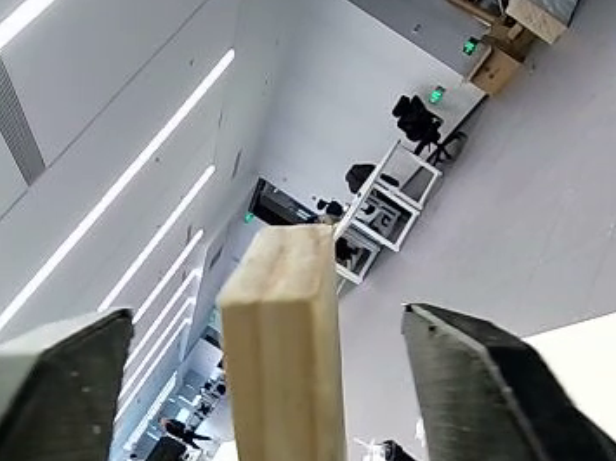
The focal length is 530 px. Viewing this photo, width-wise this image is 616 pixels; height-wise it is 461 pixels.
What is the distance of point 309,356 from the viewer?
0.081 metres

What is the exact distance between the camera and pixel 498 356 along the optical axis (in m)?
0.072

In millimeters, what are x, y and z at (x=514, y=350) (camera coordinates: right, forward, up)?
(28, 74, -17)

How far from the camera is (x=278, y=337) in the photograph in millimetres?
80

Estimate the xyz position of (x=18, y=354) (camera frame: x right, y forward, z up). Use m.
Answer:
(-0.043, 0.073, -0.018)

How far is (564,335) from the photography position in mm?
669

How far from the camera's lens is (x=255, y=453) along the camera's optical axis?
0.087 meters

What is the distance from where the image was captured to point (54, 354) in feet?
0.247

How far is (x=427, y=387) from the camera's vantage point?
98 millimetres

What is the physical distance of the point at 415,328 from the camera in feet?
0.341

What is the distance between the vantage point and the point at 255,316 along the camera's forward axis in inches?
3.15
